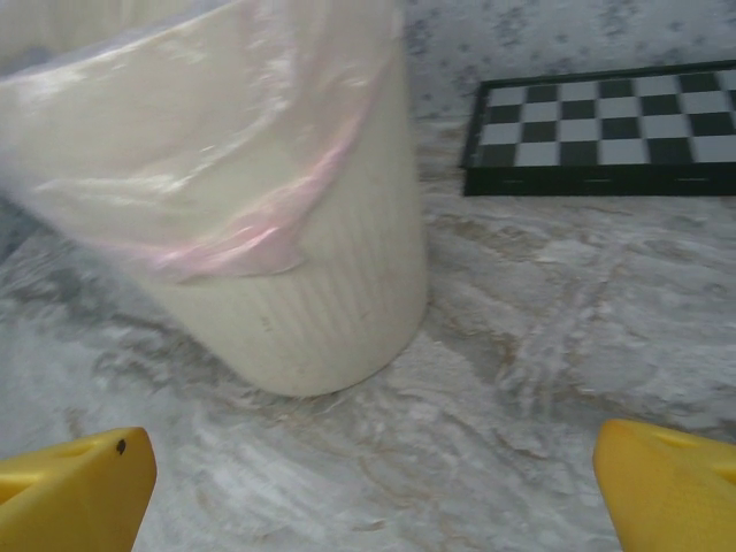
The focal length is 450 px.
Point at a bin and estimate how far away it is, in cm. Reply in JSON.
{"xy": [221, 144], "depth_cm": 17.9}
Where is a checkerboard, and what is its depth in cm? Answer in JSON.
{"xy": [619, 131], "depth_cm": 45.9}
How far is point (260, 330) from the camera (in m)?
0.284
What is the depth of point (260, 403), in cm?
39.7
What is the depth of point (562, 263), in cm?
41.8
